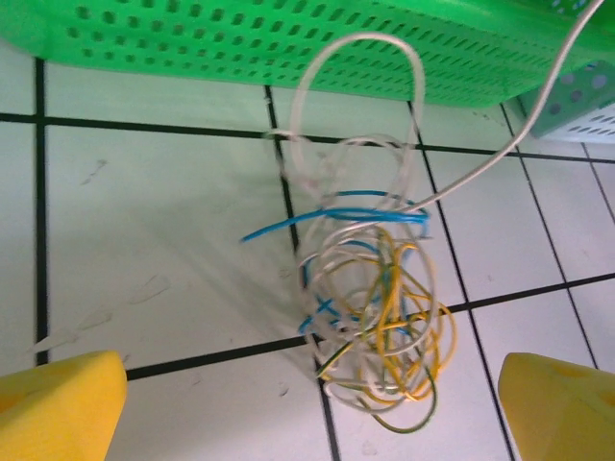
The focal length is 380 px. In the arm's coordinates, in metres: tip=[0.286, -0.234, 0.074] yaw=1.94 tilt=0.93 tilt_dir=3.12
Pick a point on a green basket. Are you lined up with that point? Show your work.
Green basket: at (240, 48)
Spot straight below the gripper: (233, 375)
Error right in the picture ~ -0.019 m
Error up in the picture ~ 0.120 m
Picture right, in the arm's axes = (cos(yaw), sin(yaw)) = (cos(1.94), sin(1.94)) = (-0.361, 0.933)
Picture up, in the arm's axes = (-sin(yaw), cos(yaw)) = (-0.933, -0.361)
Move = error right * picture right + error up * picture up = -0.019 * (-0.361, 0.933) + 0.120 * (-0.933, -0.361) = (-0.105, -0.061) m
Goal = tip + move = (0.286, -0.234) + (-0.105, -0.061) = (0.181, -0.295) m
Length of the move = sqrt((-0.105)**2 + (-0.061)**2) = 0.121 m
Lined up (within 0.02 m)? 0.121 >= 0.02, so no
